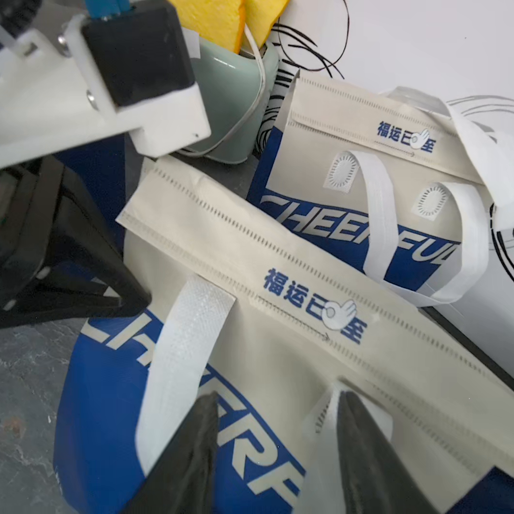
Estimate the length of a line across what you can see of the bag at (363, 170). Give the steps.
Real size ~ 17.9 cm
Edge pixels: (274, 126), (488, 232)
Size in pixels = sqrt((488 - 274)**2 + (232 - 126)**2) = 239 px
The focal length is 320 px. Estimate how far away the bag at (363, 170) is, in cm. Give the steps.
Depth = focal length * real size / size in pixels = 320 * 17.9 / 239 = 24.0 cm
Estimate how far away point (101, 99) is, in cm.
11.0
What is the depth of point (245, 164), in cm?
54.6
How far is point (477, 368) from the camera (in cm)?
12.4
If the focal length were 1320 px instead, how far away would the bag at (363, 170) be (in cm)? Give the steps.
Depth = focal length * real size / size in pixels = 1320 * 17.9 / 239 = 98.9 cm
